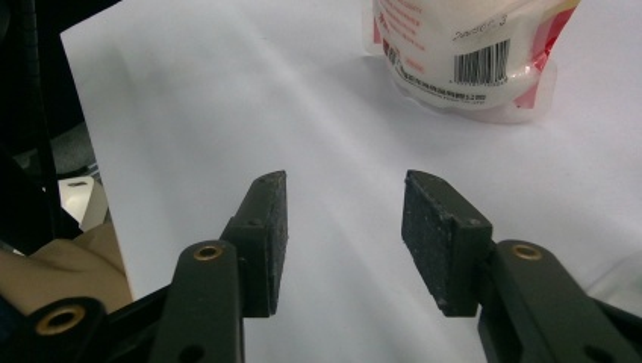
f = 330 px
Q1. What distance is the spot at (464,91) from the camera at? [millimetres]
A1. 164 mm

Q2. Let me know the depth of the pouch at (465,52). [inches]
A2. 5.6 in

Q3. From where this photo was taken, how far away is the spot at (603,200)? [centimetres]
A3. 15.1 cm

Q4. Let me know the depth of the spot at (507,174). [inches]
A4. 6.6 in

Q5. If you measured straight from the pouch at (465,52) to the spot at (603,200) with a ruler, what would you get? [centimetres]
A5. 9.5 cm

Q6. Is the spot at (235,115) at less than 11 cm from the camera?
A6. No

